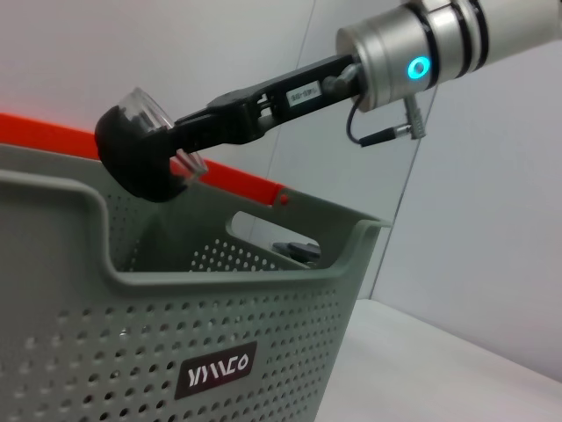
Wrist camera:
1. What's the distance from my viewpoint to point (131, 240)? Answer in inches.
21.0 inches
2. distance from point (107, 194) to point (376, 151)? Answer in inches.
18.8 inches
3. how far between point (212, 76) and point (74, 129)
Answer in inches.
6.5 inches
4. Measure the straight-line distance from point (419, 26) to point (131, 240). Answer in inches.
13.2 inches
